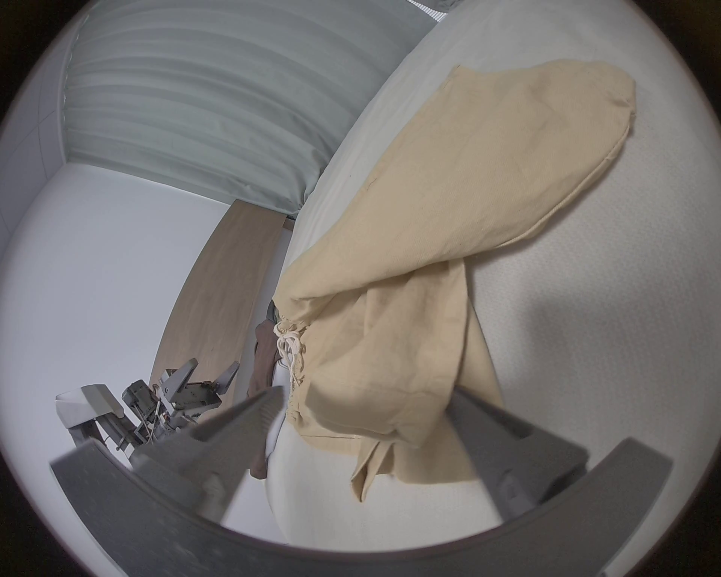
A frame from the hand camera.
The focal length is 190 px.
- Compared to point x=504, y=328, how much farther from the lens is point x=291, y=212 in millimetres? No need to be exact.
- ~1192 mm
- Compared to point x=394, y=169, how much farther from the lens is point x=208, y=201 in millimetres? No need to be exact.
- ~996 mm
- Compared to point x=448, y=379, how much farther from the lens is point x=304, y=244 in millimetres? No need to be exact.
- ~537 mm
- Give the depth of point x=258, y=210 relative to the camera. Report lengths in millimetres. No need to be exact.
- ~1188 mm
